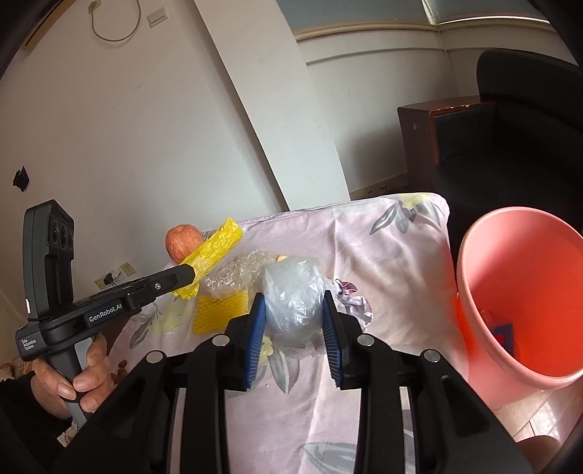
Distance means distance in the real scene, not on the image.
the spot at [130, 346] distance from the spot at [269, 69]:
35.1 in
camera range gap the spot at [269, 69] over the spot at [141, 340]:
13.6 in
the spot at [171, 232] distance from lens:
15.5 in
the spot at [274, 96]–the spot at [171, 232] distance:
24.2 in
the spot at [130, 346] z-depth:
11.0 in
lens-to-spot at [244, 280] distance:
11.4 in
